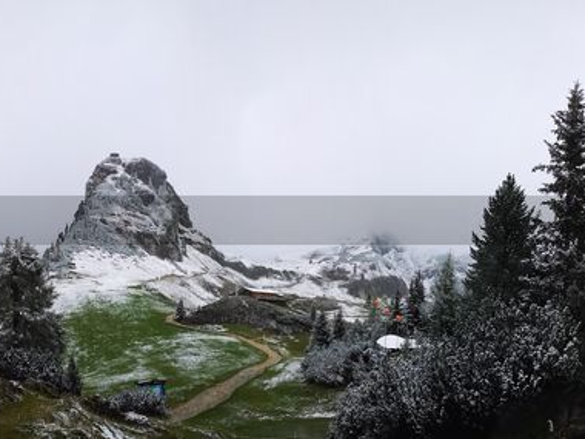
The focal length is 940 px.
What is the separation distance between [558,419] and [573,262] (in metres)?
10.3

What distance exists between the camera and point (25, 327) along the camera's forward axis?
61116mm

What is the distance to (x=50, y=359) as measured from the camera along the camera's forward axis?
2288 inches

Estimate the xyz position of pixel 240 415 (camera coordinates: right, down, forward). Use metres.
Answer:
(-3.77, 13.51, 65.25)

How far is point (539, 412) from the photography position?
39578mm

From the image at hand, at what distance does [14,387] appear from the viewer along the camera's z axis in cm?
4396

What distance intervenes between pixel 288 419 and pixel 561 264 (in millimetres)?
22722

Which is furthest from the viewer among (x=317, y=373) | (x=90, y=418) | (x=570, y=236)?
(x=317, y=373)

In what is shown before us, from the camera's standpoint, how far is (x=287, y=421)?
6109 cm

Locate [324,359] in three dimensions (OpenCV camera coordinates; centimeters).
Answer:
(232, 1188, 8134)

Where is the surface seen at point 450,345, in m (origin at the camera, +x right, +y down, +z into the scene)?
(6.56, 5.46, 42.47)

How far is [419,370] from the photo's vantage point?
4207 centimetres

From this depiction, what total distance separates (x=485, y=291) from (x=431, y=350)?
19564 millimetres

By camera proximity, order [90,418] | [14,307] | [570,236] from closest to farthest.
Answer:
[90,418] → [570,236] → [14,307]

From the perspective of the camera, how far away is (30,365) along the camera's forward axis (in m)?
52.8

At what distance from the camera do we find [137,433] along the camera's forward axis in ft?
137

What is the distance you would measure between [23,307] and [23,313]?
1.82 ft

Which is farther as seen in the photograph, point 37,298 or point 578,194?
point 37,298

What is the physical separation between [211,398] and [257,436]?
21.4 metres

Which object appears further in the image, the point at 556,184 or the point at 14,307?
the point at 14,307

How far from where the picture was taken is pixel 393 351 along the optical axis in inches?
2974

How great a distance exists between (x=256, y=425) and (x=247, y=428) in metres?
1.12

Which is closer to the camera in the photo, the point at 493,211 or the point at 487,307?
the point at 487,307
